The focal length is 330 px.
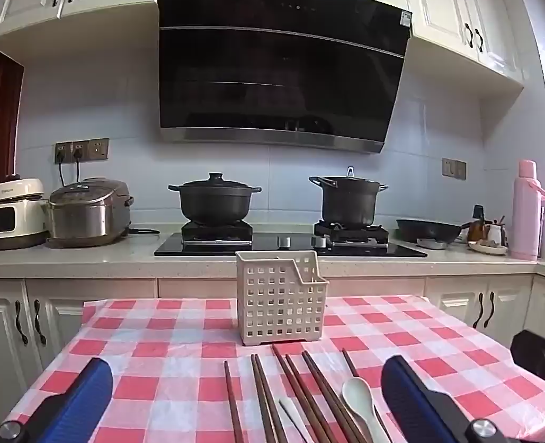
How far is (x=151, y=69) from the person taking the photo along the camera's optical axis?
1239 millimetres

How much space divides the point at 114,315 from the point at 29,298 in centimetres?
31.6

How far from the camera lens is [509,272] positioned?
93.0 centimetres

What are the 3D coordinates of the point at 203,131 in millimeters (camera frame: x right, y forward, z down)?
(-255, 1201, -350)

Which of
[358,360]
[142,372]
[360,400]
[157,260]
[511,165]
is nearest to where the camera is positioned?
[360,400]

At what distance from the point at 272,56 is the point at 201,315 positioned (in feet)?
2.969

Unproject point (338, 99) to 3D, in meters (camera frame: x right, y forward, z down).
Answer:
(0.260, 1.199, -0.479)

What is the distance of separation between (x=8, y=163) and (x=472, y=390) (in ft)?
5.632

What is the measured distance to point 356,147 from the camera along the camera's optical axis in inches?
52.26

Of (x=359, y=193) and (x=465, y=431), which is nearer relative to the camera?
(x=465, y=431)

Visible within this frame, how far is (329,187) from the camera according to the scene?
1.091 metres

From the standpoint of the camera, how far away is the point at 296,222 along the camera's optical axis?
4.605 feet

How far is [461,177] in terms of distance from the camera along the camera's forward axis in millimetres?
1545

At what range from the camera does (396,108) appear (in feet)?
4.765

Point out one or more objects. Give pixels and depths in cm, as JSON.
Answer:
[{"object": "checked tablecloth", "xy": [164, 398], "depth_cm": 34.9}, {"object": "white perforated basket", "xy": [280, 300], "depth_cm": 52.7}]

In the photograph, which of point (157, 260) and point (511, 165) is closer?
point (157, 260)

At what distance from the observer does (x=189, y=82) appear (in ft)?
3.544

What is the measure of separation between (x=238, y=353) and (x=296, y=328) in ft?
0.364
